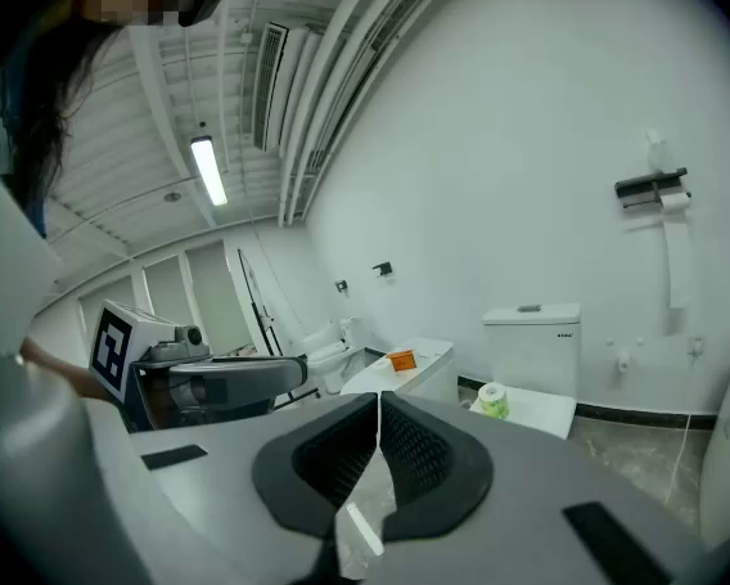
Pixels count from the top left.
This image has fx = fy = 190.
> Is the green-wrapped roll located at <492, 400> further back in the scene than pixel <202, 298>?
no
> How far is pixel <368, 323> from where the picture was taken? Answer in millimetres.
Close to 2465 millimetres.
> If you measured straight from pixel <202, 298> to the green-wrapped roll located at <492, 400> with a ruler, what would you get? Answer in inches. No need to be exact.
About 159 inches, straight-line.
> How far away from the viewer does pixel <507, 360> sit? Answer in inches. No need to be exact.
Its depth is about 25 inches.
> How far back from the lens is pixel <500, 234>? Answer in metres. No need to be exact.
Approximately 0.84 metres.
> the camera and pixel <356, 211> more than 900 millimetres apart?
yes
